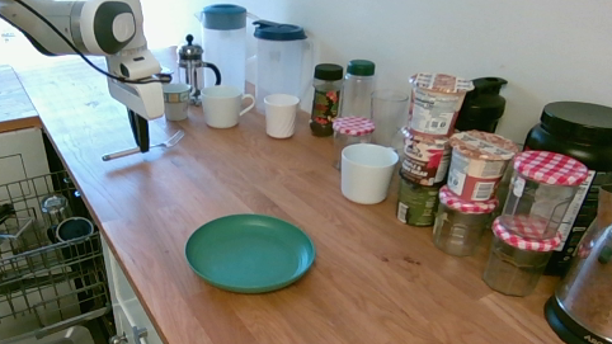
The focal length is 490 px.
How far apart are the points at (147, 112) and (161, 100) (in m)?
0.04
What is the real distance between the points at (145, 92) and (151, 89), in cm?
1.3
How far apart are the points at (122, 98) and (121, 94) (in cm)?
0.8
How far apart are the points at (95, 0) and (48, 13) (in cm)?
8.6
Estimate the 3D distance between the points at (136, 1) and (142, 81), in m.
0.14
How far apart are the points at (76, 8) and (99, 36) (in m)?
0.06
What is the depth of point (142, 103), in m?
0.92
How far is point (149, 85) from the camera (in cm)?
91.2
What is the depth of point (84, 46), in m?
0.82
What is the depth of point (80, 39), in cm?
81.7
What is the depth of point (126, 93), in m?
0.99
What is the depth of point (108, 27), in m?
0.81
